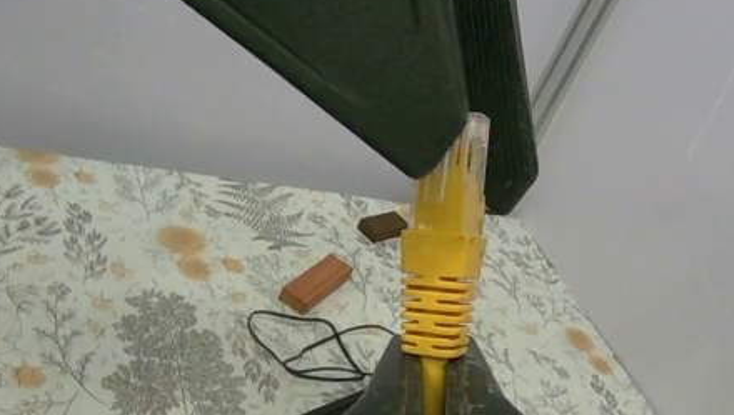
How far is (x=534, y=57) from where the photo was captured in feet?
2.999

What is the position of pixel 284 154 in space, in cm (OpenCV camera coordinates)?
(-9.7, -6.3, 89.3)

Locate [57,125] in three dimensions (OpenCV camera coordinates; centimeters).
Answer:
(-32.0, -8.3, 79.2)

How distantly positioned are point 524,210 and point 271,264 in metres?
0.412

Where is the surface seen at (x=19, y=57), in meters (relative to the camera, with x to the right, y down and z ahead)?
(-0.333, -0.143, 0.741)

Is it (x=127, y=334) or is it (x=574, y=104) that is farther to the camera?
(x=574, y=104)

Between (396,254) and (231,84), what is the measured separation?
260 mm

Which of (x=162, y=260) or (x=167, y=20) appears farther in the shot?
(x=167, y=20)

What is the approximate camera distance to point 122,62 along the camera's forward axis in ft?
2.532

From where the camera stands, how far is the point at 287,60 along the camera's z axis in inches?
4.13

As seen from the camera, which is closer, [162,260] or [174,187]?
[162,260]

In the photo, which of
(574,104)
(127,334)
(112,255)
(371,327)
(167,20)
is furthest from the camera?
(574,104)

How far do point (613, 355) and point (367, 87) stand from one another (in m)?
0.788

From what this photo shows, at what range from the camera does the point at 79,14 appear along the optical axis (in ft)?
2.404

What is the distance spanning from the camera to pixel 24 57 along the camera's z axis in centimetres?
74.3

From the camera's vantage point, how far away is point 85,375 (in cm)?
54.5

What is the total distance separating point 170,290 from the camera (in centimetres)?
64.9

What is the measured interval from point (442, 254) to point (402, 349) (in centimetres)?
1.8

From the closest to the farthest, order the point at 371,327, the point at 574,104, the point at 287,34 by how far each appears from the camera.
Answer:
the point at 287,34, the point at 371,327, the point at 574,104

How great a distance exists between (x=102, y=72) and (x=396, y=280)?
368 millimetres

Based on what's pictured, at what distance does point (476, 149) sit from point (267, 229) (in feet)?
2.178

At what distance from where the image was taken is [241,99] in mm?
835

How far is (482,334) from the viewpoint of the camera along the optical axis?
0.756 m
